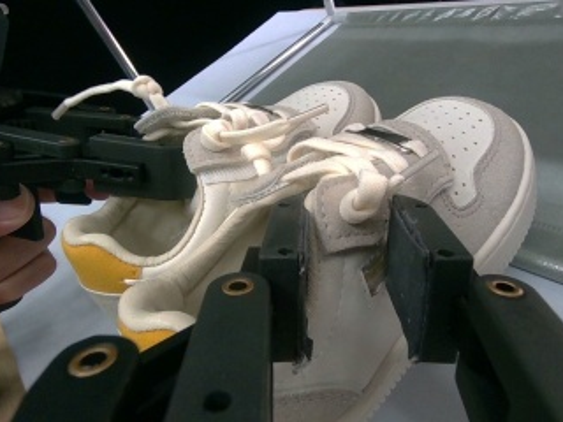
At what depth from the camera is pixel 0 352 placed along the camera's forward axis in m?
0.279

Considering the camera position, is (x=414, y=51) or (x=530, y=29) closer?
(x=530, y=29)

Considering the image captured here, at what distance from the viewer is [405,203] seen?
0.091 metres

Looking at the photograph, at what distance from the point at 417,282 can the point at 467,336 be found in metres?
0.013

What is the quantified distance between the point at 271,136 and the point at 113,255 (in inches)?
2.72

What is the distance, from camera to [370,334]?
0.095 m

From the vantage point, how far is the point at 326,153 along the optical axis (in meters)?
0.123

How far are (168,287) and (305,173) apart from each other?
52 mm

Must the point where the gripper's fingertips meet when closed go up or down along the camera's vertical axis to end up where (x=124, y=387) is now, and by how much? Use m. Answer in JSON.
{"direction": "down", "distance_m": 0.017}

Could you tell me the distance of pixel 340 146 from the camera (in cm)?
11.8

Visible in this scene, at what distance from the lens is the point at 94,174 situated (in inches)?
6.29

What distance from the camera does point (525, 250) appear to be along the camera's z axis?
0.569 ft

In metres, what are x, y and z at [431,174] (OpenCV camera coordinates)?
(0.044, -0.010, 0.108)

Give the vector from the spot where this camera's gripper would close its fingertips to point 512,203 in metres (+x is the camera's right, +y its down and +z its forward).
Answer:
(0.057, -0.009, 0.007)

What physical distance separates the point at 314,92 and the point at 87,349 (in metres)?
0.165

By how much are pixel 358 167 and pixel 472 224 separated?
4.1cm

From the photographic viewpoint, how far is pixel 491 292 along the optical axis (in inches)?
2.55

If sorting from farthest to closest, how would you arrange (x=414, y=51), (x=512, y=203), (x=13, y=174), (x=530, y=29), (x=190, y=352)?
(x=414, y=51)
(x=530, y=29)
(x=13, y=174)
(x=512, y=203)
(x=190, y=352)

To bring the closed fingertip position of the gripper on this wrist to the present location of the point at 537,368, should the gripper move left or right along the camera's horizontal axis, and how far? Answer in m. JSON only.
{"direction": "right", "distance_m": 0.016}

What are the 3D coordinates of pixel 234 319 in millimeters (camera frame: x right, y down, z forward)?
(-7, 17, 61)

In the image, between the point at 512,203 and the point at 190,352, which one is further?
the point at 512,203

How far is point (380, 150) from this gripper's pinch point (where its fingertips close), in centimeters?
2.7

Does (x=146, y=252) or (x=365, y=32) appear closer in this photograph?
(x=146, y=252)

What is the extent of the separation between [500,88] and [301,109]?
0.560 feet

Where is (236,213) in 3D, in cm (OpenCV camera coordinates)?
(-1.3, 0.1, 11.9)

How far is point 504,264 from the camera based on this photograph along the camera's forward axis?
12.3 centimetres

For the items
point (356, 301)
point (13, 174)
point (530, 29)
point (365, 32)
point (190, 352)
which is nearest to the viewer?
point (190, 352)
